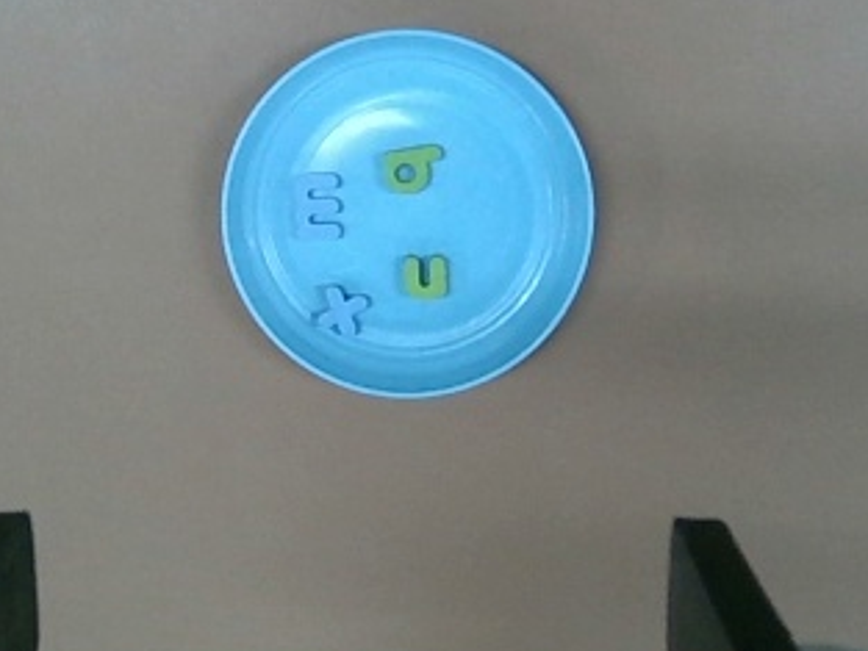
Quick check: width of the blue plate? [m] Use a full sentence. The physical width of the blue plate comes out to 0.199m.
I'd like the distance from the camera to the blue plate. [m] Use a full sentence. The blue plate lies at roughly 0.599m from the camera.
